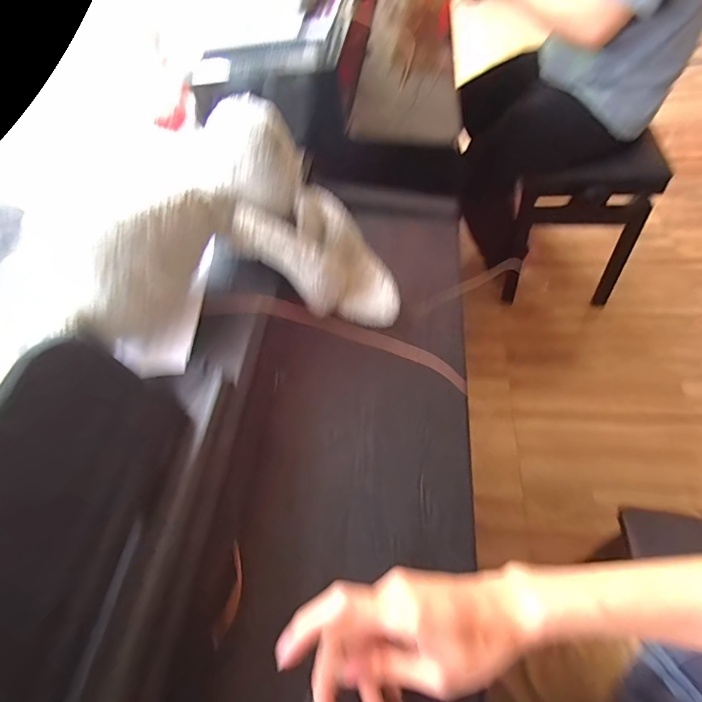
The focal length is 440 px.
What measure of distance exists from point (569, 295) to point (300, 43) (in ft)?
3.73

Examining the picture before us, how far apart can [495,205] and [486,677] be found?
3.933 feet

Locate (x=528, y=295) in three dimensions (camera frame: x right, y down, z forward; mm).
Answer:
(571, -177, 1404)

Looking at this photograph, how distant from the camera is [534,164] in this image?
3.660 ft

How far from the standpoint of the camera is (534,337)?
4.396 ft

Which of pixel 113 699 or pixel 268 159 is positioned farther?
pixel 268 159

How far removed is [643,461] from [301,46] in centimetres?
117.6

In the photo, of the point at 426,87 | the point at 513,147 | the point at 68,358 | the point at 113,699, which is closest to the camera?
the point at 113,699

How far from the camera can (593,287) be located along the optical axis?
1.44m

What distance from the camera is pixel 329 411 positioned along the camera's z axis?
0.42 m

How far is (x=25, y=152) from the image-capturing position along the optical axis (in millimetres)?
1315

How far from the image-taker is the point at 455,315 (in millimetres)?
511

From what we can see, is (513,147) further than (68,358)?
Yes

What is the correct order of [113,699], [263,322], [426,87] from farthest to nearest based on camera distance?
1. [426,87]
2. [263,322]
3. [113,699]

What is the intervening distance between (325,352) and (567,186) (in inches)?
38.99

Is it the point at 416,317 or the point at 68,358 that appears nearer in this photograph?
the point at 68,358

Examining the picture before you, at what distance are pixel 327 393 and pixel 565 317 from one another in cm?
117.7

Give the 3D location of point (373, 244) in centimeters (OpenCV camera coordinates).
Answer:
(2.9, -13.6, 56.0)

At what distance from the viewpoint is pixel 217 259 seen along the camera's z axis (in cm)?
51.7

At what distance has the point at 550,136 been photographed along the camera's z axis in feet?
3.49

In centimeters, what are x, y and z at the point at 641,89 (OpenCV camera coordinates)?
(62.4, -56.2, 93.8)

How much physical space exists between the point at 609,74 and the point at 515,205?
0.35m

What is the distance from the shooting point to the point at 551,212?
1.19 m
